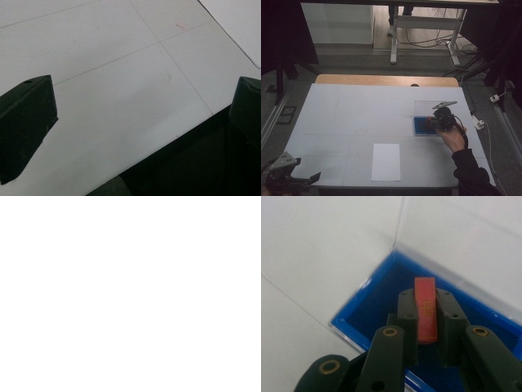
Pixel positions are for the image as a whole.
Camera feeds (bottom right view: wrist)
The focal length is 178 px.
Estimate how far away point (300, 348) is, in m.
0.145
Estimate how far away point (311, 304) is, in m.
0.159
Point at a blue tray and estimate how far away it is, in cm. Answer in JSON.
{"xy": [370, 302], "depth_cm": 14.4}
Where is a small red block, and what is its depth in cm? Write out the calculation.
Position in the image: (425, 308)
Endpoints: (424, 276), (427, 343)
Size in the image = √((427 − 424)² + (343 − 276)²) = 67 px
True size ≈ 3.7 cm
Depth = focal length × true size ÷ size in the image = 178 × 3.7 ÷ 67 = 9.8 cm
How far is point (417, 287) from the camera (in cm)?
9.7
